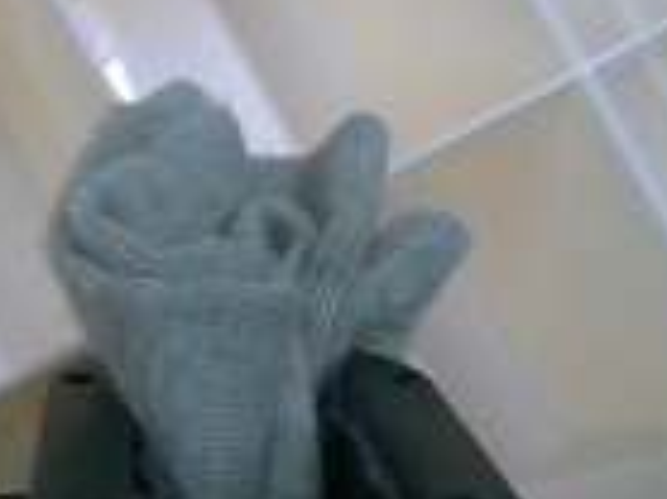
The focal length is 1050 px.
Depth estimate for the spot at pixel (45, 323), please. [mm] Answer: roughly 165 millimeters
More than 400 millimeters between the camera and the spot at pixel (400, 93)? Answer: no
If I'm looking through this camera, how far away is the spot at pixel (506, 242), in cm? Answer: roughly 18.7 centimeters
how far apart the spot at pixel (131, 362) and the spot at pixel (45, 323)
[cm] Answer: roughly 8.3 centimeters
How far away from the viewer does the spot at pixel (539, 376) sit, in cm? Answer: roughly 19.5 centimeters
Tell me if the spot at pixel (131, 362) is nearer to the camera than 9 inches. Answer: yes
